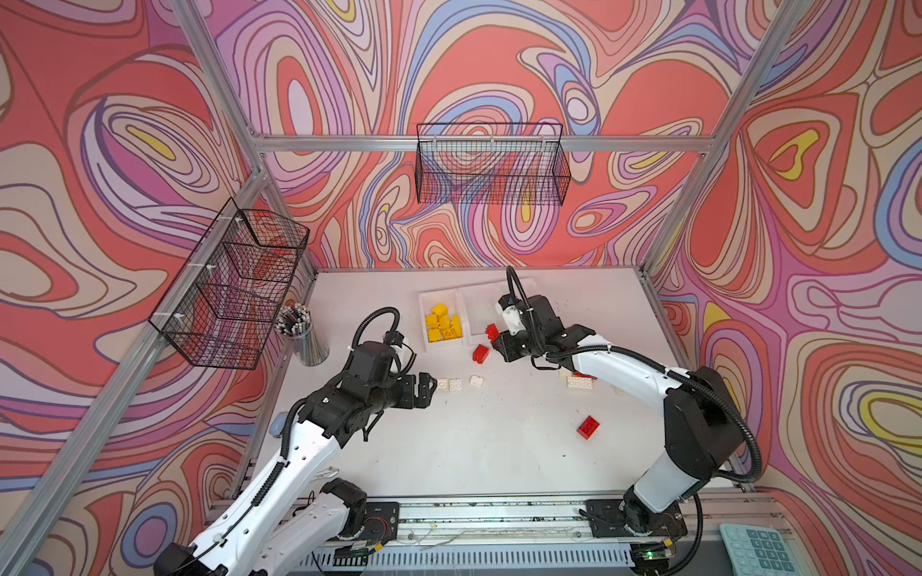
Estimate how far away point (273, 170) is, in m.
1.00
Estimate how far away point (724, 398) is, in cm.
47.9
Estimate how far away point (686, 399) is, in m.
0.46
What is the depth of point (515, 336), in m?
0.80
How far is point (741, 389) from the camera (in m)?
0.85
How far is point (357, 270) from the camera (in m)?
1.29
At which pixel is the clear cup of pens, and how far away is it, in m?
(294, 322), 0.886 m
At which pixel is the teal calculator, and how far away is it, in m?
(763, 551), 0.697 m
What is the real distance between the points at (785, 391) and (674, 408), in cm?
49.3
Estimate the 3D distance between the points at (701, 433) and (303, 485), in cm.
52.6
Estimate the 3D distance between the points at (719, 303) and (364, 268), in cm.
110.8
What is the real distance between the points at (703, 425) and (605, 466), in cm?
43.5
